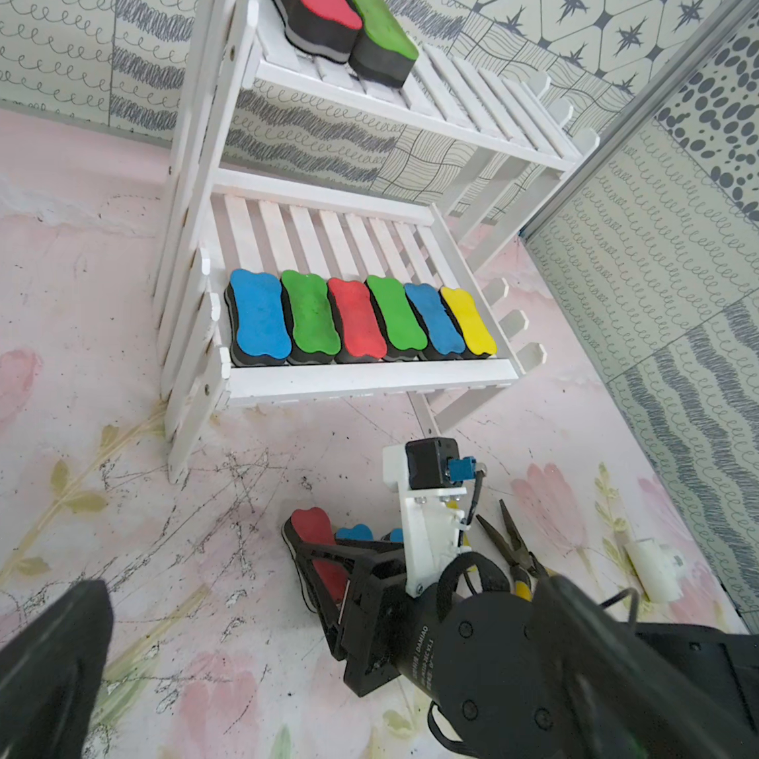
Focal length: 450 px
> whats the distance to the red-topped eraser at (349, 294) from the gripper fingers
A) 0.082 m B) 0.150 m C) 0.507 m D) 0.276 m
D
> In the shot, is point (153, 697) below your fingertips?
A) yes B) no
A
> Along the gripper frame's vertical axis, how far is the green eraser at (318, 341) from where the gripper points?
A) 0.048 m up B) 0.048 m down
B
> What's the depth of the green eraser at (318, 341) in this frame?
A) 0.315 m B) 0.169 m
A
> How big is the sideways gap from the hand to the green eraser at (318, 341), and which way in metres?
0.002 m left
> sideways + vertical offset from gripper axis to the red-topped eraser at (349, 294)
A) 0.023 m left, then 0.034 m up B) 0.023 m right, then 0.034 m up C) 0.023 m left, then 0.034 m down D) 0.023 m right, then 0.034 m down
D
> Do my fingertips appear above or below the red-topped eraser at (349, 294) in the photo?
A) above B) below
B
